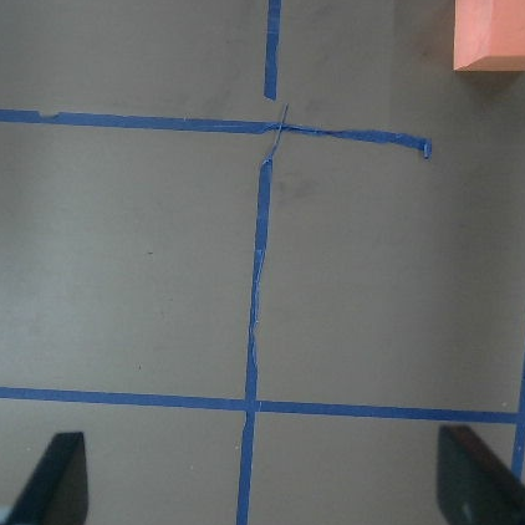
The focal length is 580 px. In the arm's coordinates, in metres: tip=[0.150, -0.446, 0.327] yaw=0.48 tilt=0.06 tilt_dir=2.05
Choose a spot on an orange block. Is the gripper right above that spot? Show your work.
Orange block: at (513, 8)
Spot straight below the gripper: (233, 285)
Offset right in the image ≈ 0.200 m
Offset up in the image ≈ 0.204 m
Image right, in the arm's axes = (cos(yaw), sin(yaw)) = (cos(0.48), sin(0.48)) = (0.887, 0.462)
Image up, in the arm's axes = (-sin(yaw), cos(yaw)) = (-0.462, 0.887)
Move = offset right · image right + offset up · image up = 0.200 · (0.887, 0.462) + 0.204 · (-0.462, 0.887) = (0.083, 0.273) m
New position = tip + move = (0.150, -0.446) + (0.083, 0.273) = (0.233, -0.173) m
Distance to move = √(0.083² + 0.273²) = 0.285 m
Lined up (within 0.02 m)? 0.285 ≥ 0.02, so no
